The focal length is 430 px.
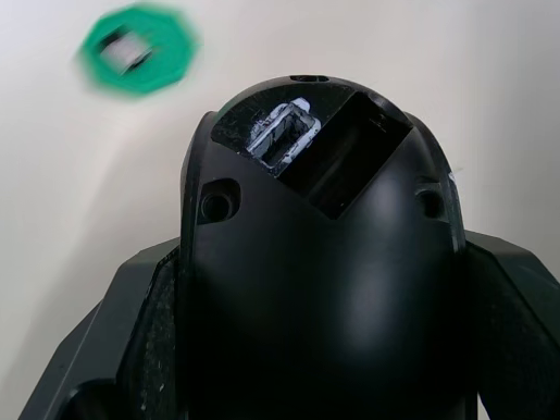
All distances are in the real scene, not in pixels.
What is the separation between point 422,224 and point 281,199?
2.7 cm

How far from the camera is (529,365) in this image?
6.2cm

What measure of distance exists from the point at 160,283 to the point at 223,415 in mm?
25

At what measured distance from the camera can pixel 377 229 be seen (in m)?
0.079

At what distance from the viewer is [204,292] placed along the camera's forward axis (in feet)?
0.245

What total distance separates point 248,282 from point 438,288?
35 millimetres

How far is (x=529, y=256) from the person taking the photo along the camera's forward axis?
7.1cm

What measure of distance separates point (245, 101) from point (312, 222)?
3.1 cm

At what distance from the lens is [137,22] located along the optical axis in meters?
0.185

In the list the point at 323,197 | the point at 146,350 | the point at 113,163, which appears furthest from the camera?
the point at 113,163

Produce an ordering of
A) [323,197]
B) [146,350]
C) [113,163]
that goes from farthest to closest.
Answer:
[113,163] > [323,197] > [146,350]

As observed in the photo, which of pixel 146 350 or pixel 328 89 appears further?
pixel 328 89

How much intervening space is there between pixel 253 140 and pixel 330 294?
0.033 m

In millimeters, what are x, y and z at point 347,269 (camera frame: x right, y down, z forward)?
(12, 10, 76)

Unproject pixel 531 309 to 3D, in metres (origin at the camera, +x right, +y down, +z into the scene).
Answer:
(0.036, 0.014, 0.062)

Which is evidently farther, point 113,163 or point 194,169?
point 113,163

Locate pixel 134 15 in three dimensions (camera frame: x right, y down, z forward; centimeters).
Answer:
(-6.5, -8.6, 18.6)

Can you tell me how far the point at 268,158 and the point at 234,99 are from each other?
19mm

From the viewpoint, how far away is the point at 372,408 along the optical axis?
0.073m

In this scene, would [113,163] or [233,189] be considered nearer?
[233,189]

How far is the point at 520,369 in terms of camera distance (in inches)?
2.50

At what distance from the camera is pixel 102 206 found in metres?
0.150

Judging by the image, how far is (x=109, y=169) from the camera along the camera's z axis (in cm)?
15.7
